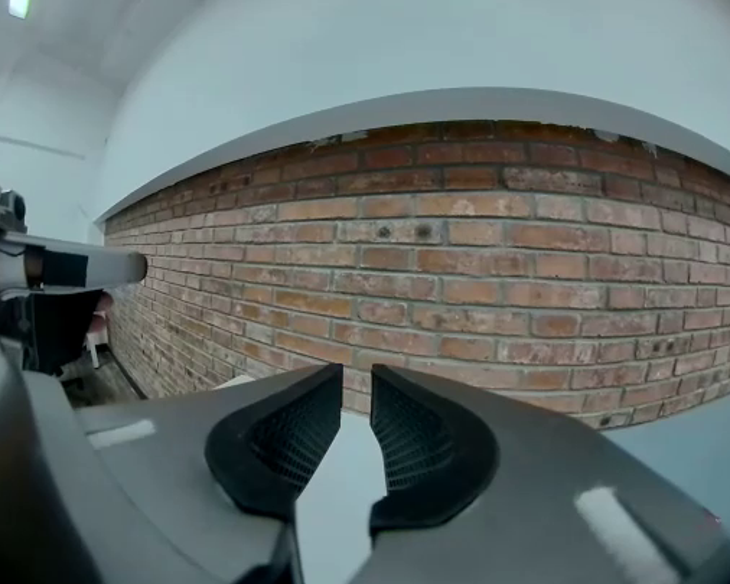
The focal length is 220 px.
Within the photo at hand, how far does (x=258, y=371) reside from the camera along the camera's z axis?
608mm

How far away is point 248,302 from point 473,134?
716mm

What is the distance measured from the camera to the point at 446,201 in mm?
399

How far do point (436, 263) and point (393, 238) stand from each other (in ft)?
0.336

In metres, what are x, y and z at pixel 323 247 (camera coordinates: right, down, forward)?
(-0.097, -0.105, 0.496)

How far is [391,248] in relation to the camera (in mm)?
446

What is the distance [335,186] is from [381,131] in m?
0.169

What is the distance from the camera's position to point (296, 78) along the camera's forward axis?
1.055 ft

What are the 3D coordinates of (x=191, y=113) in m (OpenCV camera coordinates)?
(-0.582, -0.581, 0.450)

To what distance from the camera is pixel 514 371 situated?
391mm

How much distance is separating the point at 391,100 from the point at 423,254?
29.6 cm

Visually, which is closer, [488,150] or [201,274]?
[488,150]

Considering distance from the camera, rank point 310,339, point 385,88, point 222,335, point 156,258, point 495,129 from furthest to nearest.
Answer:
point 156,258 → point 222,335 → point 310,339 → point 495,129 → point 385,88

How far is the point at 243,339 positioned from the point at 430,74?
796mm

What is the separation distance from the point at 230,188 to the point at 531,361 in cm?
93.8

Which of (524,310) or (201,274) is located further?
(201,274)

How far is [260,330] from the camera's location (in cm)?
58.8

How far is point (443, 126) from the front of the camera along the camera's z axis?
375 millimetres

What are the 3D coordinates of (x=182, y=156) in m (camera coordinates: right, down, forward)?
(-0.573, -0.410, 0.469)

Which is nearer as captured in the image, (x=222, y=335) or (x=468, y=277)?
(x=468, y=277)

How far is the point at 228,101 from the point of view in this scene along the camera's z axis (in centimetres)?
38.9

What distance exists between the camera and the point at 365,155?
438mm

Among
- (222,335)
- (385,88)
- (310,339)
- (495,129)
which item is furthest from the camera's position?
(222,335)
